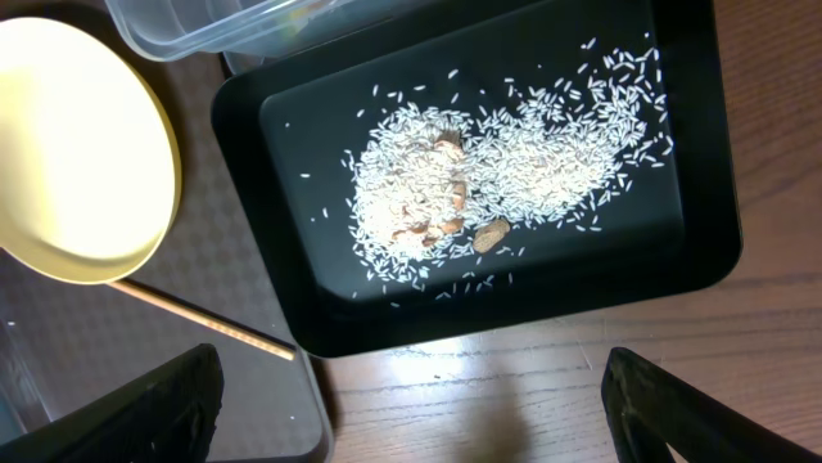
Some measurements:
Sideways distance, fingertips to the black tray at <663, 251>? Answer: Right 6.4 in.
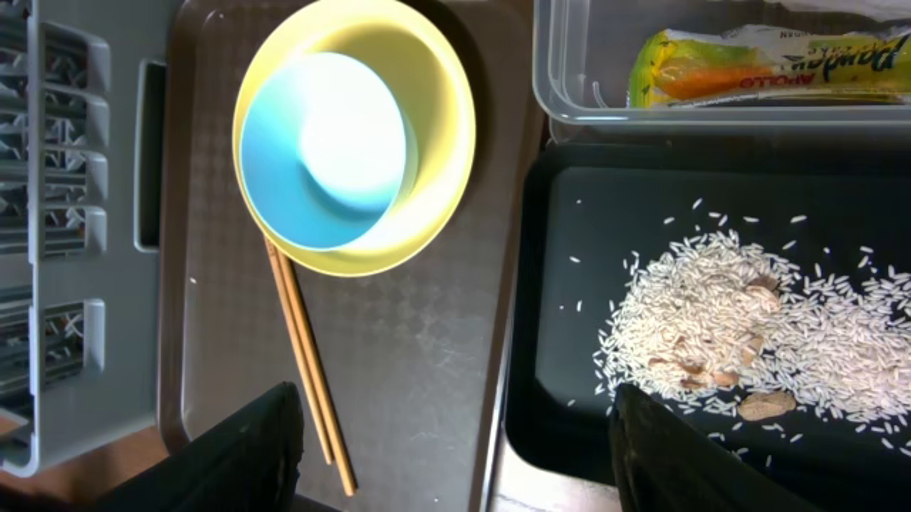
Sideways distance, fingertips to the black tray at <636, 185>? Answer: Right 4.2 in.
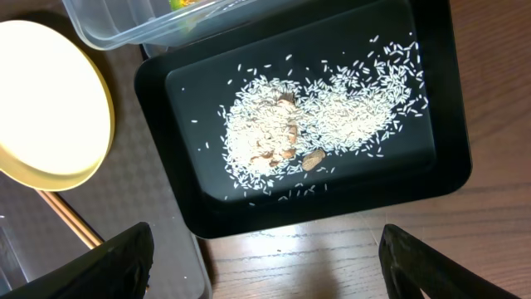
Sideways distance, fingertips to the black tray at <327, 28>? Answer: Right 2.3 in.
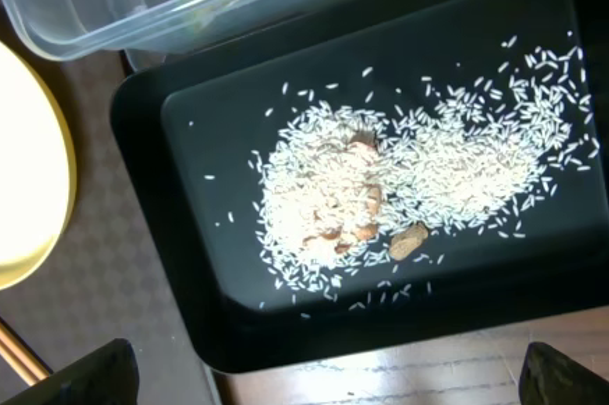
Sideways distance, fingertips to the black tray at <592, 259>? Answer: Right 6.3 in.
